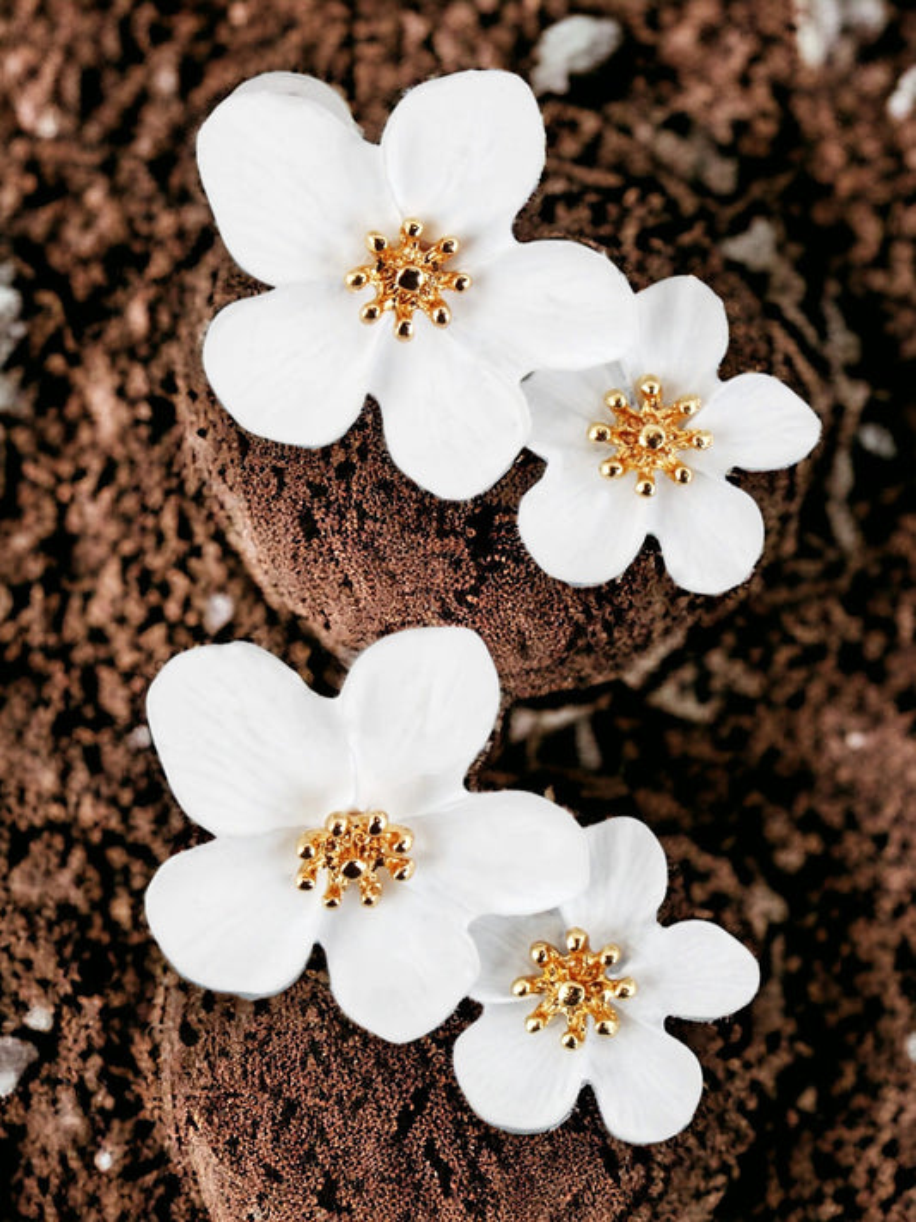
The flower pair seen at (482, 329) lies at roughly 12.5cm from the camera.
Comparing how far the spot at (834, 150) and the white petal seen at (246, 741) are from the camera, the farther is the spot at (834, 150).
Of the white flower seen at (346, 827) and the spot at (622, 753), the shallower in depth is the white flower seen at (346, 827).
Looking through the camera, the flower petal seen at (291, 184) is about 12.2cm away.
